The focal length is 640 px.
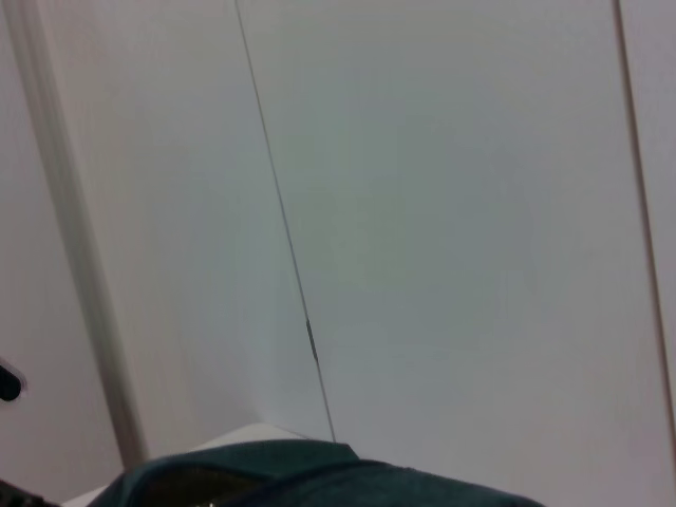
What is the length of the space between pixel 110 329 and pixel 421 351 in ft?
2.825

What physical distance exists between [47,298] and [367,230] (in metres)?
0.940

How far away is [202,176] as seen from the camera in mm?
755

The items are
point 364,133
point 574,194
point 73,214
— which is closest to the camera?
point 574,194

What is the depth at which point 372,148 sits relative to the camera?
20.39 inches

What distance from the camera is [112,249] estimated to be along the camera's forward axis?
3.587 ft

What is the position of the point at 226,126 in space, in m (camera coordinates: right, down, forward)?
(-0.126, -0.138, 0.682)

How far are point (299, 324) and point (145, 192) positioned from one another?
1.207ft

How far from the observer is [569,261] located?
1.351 feet

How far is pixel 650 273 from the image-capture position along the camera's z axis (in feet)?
1.232

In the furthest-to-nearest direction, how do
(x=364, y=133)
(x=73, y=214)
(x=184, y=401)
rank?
1. (x=73, y=214)
2. (x=184, y=401)
3. (x=364, y=133)

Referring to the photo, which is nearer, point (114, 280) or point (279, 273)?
point (279, 273)

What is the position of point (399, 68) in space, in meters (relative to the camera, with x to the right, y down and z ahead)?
(0.040, -0.139, 0.474)

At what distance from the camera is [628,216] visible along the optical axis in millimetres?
375

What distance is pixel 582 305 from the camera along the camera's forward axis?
0.414 m

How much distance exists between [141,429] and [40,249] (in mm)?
399

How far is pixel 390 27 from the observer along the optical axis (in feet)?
1.546

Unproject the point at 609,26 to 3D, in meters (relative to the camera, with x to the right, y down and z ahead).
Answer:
(0.145, -0.125, 0.354)

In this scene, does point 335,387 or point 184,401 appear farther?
point 184,401

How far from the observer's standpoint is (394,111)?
489 mm

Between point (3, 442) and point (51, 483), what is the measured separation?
0.124 metres

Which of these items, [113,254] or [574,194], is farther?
[113,254]

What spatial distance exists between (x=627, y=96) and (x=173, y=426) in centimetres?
92.1
